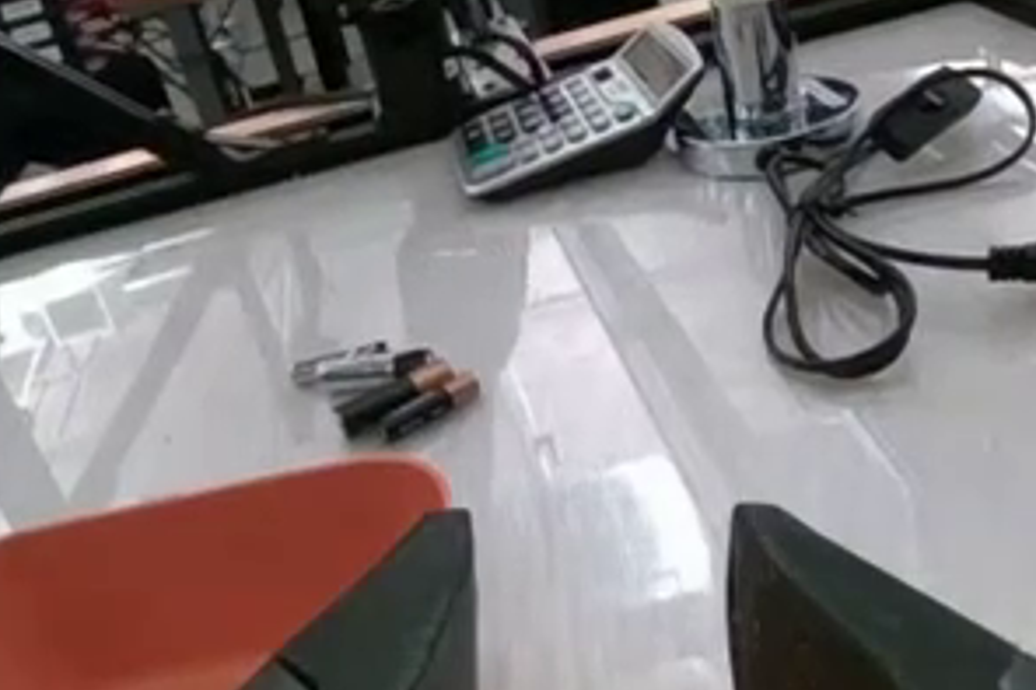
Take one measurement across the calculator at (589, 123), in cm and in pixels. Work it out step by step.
Real size ≈ 14.0 cm
Edge pixels: (463, 187), (704, 66)
Size in pixels = √((704 − 463)² + (187 − 66)²) = 270 px
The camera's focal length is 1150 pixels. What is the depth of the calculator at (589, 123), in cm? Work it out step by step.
Depth = focal length × real size / size in pixels = 1150 × 14.0 / 270 = 59.6 cm
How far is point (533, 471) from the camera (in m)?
0.393
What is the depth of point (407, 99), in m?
0.720
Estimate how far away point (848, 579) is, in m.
0.087
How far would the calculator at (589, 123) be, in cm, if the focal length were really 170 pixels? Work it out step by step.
Depth = focal length × real size / size in pixels = 170 × 14.0 / 270 = 8.8 cm
